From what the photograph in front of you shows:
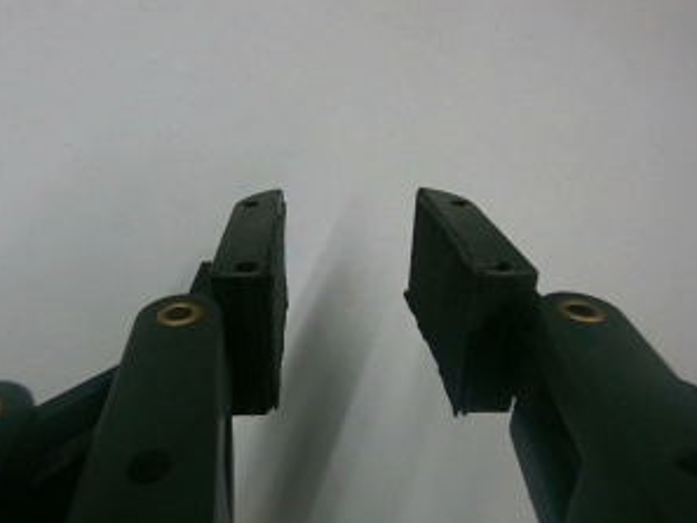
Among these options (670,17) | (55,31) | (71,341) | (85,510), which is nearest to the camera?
(85,510)

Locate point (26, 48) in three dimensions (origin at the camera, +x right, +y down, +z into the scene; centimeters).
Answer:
(-10.5, -7.0, 15.7)

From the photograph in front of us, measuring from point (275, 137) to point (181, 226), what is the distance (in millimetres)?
44

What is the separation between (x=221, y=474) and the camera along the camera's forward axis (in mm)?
53

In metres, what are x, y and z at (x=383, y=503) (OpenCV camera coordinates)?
(0.008, 0.053, 0.113)

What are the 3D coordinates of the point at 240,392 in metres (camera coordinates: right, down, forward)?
(-0.018, 0.022, 0.083)

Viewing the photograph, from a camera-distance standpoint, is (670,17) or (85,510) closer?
(85,510)

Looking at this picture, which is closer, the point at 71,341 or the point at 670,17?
the point at 71,341

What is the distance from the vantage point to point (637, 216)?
0.174 metres

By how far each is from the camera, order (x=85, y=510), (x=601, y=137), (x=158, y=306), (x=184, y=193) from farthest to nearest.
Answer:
(x=601, y=137), (x=184, y=193), (x=158, y=306), (x=85, y=510)

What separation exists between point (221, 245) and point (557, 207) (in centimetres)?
12.3

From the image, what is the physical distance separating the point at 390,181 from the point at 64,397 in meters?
0.115

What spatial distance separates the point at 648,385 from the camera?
63 mm

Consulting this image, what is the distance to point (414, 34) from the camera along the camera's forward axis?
20.0 centimetres

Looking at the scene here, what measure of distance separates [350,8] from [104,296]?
148 millimetres

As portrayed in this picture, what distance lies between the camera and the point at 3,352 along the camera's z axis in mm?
110

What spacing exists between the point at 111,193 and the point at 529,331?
0.376 feet

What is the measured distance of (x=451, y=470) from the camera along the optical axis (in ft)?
0.392

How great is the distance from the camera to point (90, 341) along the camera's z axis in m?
0.116

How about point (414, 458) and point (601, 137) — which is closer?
point (414, 458)

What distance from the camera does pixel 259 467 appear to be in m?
0.111

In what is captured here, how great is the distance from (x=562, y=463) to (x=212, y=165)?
0.120m

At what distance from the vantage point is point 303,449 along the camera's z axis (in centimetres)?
11.5
